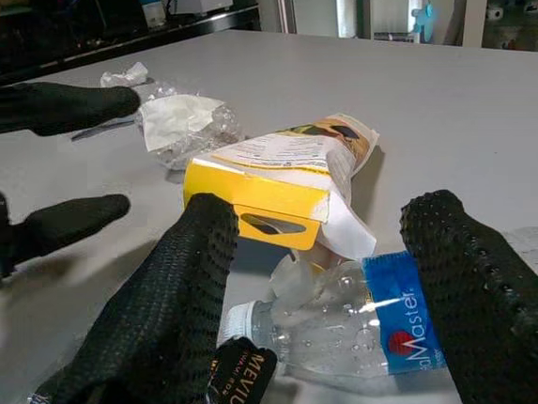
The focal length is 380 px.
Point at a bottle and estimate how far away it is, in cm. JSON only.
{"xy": [363, 325], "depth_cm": 16.1}
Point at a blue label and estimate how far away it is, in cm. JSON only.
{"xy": [408, 341], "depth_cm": 15.2}
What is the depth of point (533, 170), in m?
0.275
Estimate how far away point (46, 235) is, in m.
0.191
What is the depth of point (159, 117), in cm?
35.4
